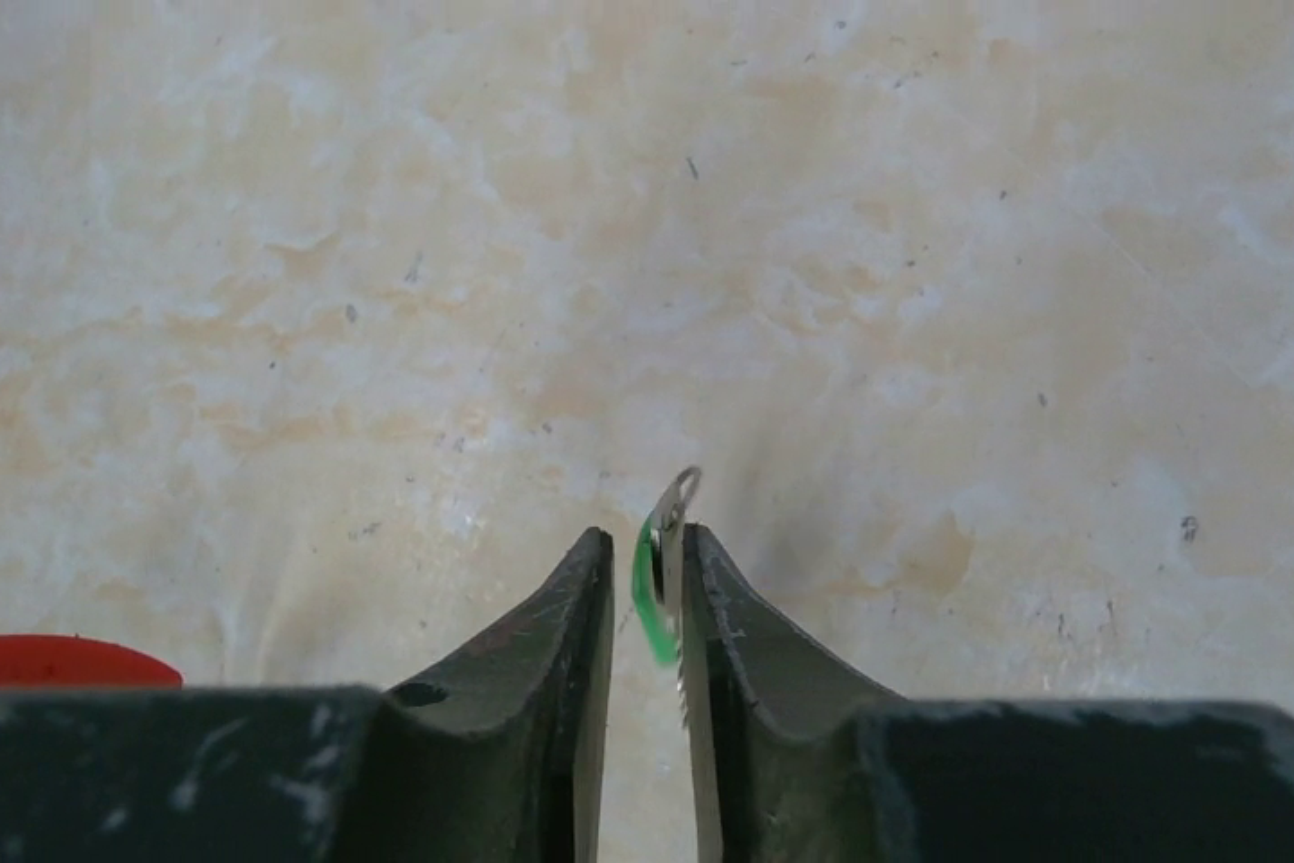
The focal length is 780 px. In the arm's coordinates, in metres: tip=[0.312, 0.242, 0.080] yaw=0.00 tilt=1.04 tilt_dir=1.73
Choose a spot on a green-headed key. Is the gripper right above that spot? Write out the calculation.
Green-headed key: at (649, 583)
Where the gripper would land: (714, 548)
Error right in the image: about -0.018 m
Error up in the image: about -0.010 m
Image right, in the arm's axes = (cos(yaw), sin(yaw)) = (cos(0.00), sin(0.00)) = (1.000, 0.000)
Image up, in the arm's axes = (-sin(yaw), cos(yaw)) = (0.000, 1.000)
Move = error right * image right + error up * image up = -0.018 * (1.000, 0.000) + (-0.010) * (0.000, 1.000) = (-0.018, -0.010) m
Goal = tip + move = (0.312, 0.242) + (-0.018, -0.010) = (0.294, 0.232) m
Length of the move = sqrt((-0.018)^2 + (-0.010)^2) = 0.021 m
Lined up (within 0.02 m)? 0.021 >= 0.02, so no
